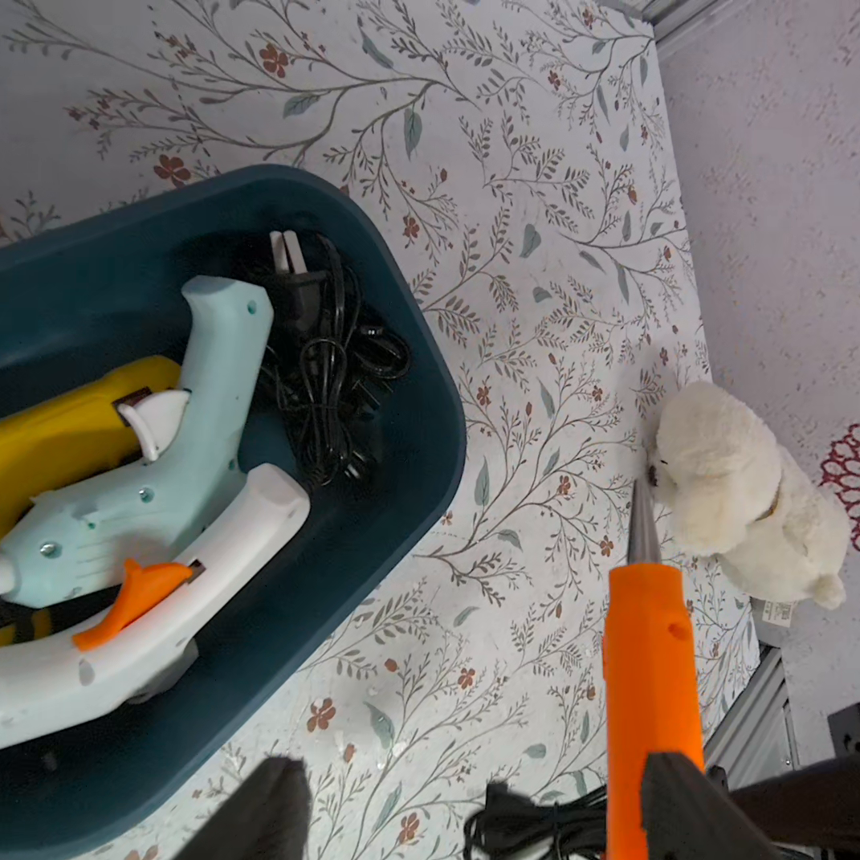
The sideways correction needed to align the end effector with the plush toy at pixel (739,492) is 0.213m to the right.
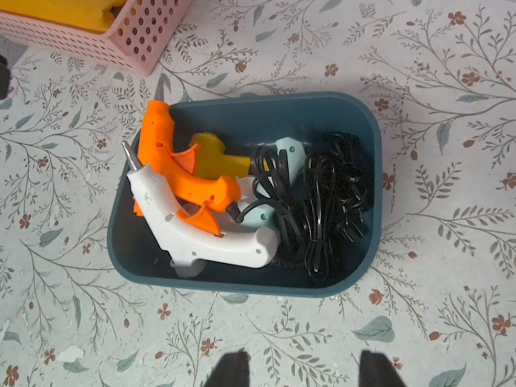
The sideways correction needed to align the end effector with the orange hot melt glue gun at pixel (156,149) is 0.132m to the left.
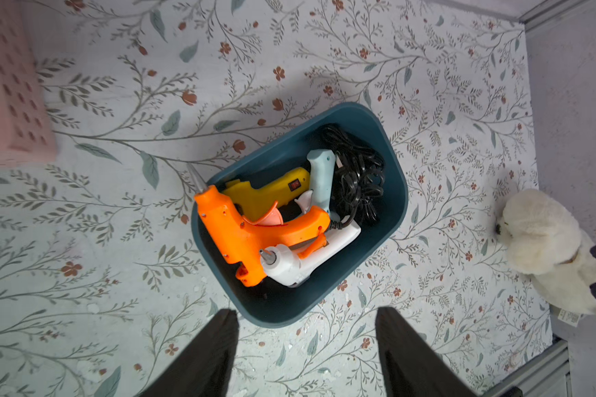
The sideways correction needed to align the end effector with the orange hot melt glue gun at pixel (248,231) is 0.059m to the left.
